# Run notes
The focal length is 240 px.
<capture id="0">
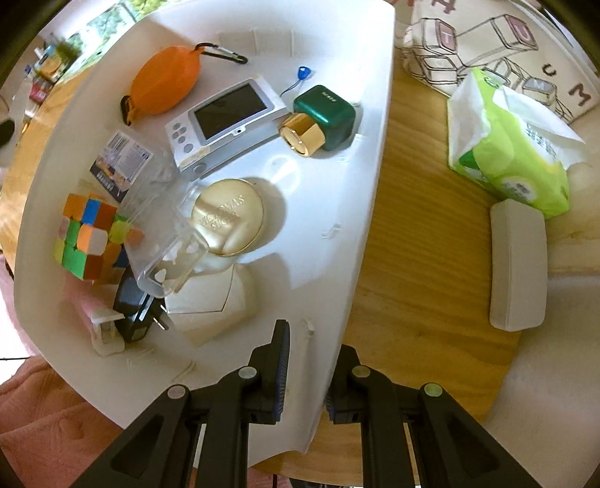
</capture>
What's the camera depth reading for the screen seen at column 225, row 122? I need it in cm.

14.4 cm

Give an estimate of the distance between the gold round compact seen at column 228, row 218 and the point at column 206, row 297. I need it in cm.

4.6 cm

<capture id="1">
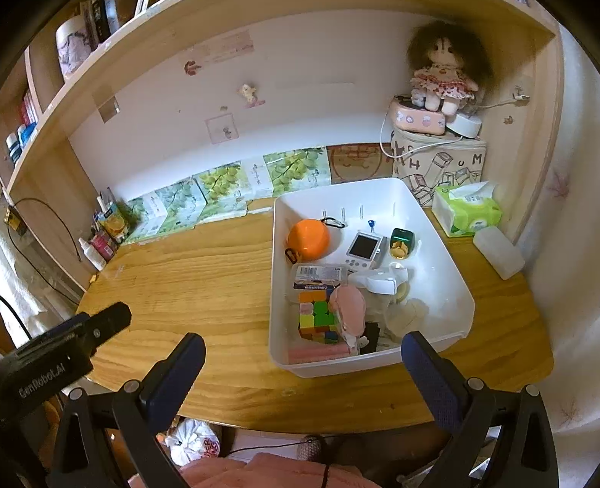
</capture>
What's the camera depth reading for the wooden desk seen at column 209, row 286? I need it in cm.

41.6 cm

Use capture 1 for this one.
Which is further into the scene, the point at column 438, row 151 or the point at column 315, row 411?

The point at column 438, row 151

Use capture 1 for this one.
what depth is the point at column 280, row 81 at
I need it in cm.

41.6 cm

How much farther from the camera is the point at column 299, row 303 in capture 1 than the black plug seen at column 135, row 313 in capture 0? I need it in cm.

18.7 cm

